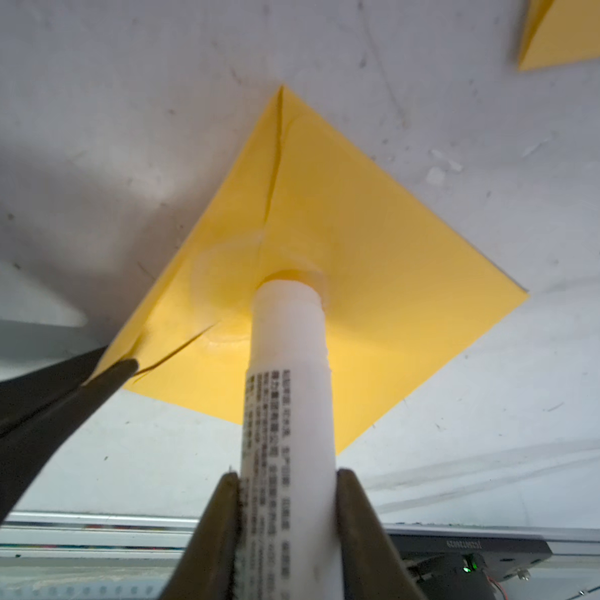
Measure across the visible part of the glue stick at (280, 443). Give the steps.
Actual span ≈ 2.3 cm
Edges: (241, 443), (334, 443)
Span in the image = 334 - 241 = 93 px
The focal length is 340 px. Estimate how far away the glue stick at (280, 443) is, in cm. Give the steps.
Depth = focal length · actual span / span in the image = 340 · 2.3 / 93 = 8.4 cm
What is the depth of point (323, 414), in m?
0.088
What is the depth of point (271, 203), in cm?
9.3
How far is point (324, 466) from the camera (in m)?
0.082
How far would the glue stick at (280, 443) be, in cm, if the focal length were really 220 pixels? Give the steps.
Depth = focal length · actual span / span in the image = 220 · 2.3 / 93 = 5.4 cm
